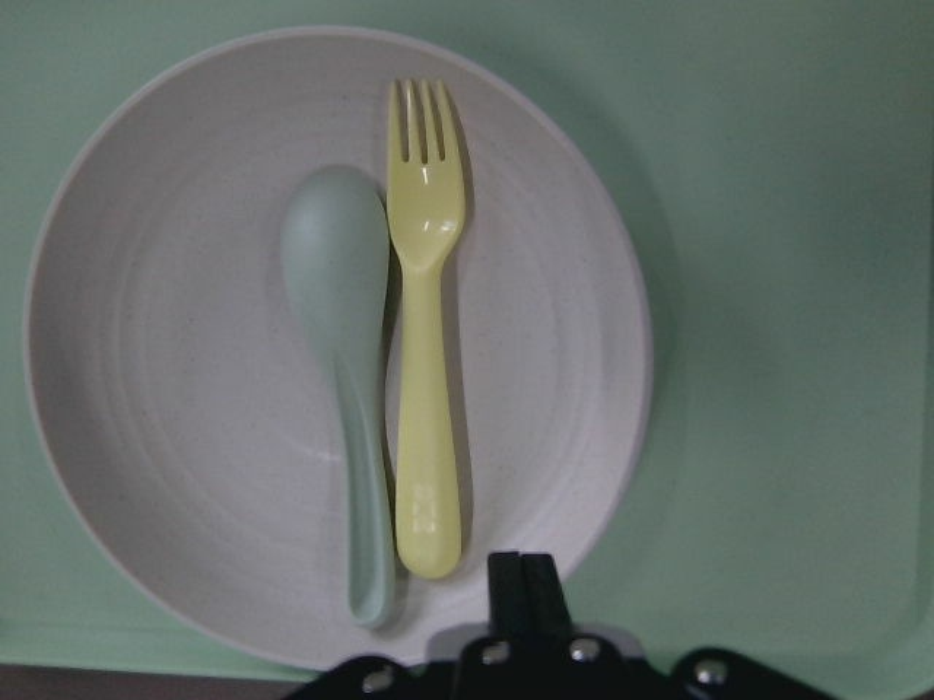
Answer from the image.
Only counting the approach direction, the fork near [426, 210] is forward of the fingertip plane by 6 cm.
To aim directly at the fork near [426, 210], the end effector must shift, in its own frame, up.
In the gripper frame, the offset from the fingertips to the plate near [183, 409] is 11 cm left, 3 cm up and 8 cm forward.
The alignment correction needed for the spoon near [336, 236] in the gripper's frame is 5 cm left and 9 cm up.
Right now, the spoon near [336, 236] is 12 cm from the gripper tips.
